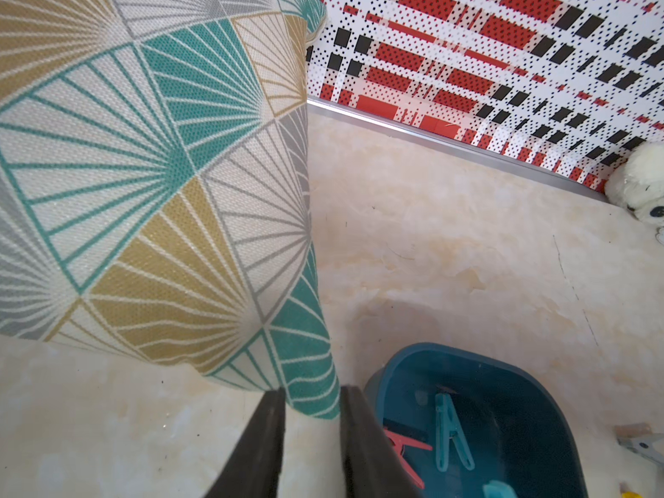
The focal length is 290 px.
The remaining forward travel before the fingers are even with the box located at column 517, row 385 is 107 millimetres.
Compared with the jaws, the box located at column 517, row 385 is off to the right.
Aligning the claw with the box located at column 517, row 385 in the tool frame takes 180 millimetres right and 130 millimetres down.
